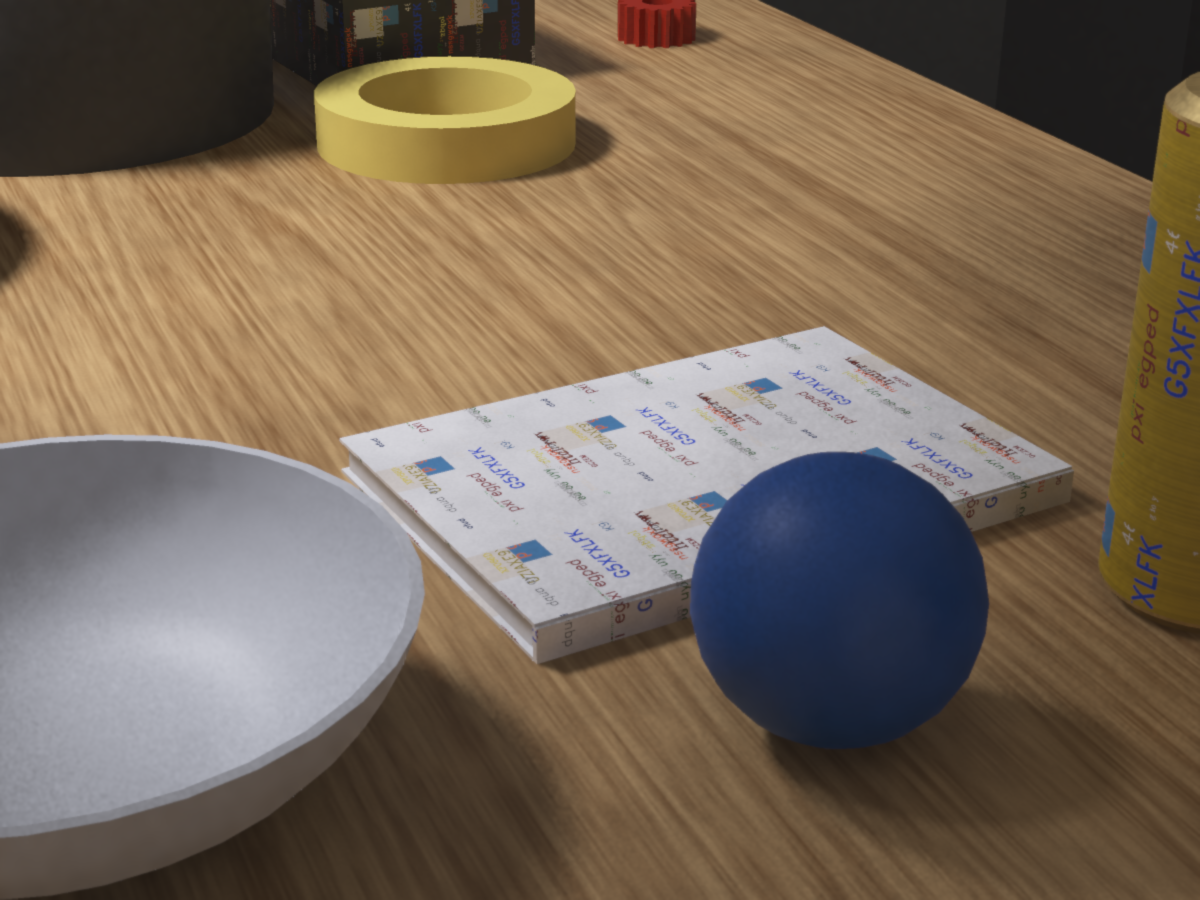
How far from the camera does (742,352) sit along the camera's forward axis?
613mm

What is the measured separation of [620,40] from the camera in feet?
3.325

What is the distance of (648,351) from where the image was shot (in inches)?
25.24

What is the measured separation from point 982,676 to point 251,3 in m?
0.517

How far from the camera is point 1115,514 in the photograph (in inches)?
19.19

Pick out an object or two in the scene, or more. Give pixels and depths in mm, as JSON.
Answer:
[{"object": "gear", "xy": [656, 22], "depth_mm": 997}]

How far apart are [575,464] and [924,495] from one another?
0.148 m

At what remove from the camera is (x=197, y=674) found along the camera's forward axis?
1.488 feet

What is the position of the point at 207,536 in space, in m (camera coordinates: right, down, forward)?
(-0.098, 0.021, 0.475)

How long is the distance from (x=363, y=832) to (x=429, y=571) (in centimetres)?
11.2

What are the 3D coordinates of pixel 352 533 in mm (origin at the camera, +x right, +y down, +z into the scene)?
(-59, 20, 452)

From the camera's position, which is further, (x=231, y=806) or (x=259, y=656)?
(x=259, y=656)

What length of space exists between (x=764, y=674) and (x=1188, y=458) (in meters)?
0.128

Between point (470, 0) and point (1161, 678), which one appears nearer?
point (1161, 678)

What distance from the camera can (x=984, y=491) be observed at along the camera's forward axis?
528 millimetres

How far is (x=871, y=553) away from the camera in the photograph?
40.0 centimetres

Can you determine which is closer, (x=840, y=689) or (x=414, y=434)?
(x=840, y=689)

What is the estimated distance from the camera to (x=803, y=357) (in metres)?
0.610
